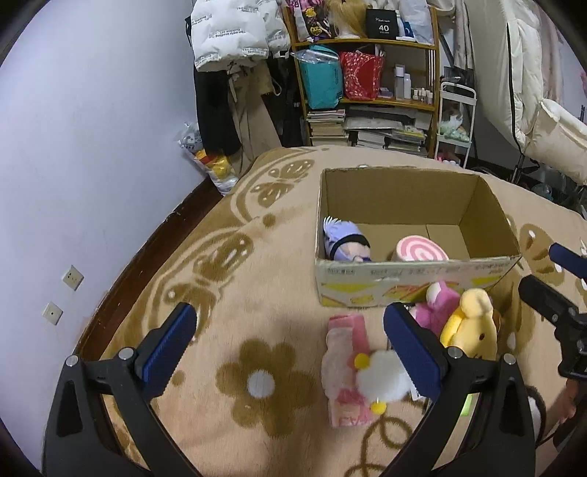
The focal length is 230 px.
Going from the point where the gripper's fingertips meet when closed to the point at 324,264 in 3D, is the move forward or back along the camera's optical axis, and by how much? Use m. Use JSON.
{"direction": "forward", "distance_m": 0.066}

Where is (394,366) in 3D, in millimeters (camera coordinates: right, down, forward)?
(104, 126, 183)

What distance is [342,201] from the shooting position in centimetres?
31.9

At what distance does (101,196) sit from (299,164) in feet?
2.890

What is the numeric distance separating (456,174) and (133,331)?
558 mm

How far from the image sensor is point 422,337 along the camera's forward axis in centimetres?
7.1

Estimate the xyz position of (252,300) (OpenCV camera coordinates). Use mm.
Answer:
(-52, 84, 302)

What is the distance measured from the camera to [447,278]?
7.67 inches

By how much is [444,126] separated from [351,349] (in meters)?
1.130

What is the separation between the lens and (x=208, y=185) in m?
1.305

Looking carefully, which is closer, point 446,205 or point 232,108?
point 446,205

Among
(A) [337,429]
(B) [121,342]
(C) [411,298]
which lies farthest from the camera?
(B) [121,342]

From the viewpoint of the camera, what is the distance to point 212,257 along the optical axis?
0.363 m

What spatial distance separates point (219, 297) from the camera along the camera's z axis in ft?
1.029

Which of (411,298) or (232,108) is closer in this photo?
(411,298)

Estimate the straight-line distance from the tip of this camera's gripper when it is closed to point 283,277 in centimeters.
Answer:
18.9

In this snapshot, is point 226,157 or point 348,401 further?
point 226,157

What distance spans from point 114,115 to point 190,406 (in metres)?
1.114

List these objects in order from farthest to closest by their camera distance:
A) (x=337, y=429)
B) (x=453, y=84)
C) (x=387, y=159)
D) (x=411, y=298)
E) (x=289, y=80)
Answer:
(x=289, y=80), (x=453, y=84), (x=387, y=159), (x=411, y=298), (x=337, y=429)

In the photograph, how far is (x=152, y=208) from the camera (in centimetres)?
100.7

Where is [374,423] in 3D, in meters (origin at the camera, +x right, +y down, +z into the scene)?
(0.091, 0.200, 0.172)

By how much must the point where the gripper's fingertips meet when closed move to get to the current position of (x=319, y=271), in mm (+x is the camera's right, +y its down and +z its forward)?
(27, -5, 78)

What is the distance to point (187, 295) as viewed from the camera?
326 mm

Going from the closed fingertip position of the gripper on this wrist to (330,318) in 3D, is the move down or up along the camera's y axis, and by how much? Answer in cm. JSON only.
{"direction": "down", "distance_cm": 6.0}

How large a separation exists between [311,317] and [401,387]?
0.142 m

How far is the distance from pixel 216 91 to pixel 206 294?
94.0 centimetres

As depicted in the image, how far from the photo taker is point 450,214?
0.299 metres
